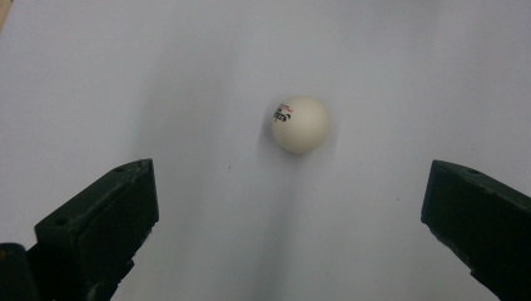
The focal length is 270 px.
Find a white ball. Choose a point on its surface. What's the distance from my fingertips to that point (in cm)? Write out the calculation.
Where the fingertips would meet: at (290, 166), depth ≈ 11.2 cm
White ball: at (301, 119), depth ≈ 17.6 cm
Forward = object depth − fingertip depth = 17.6 − 11.2 = 6.4 cm
Right of the fingertips ≈ 1.3 cm
Down from the fingertips ≈ -2.6 cm
Total distance = √(forward² + right² + down²) = √(6.4² + 1.3² + (-2.6)²) = 7.0 cm
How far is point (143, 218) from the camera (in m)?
0.075
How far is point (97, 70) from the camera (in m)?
0.244
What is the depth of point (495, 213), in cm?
6.6
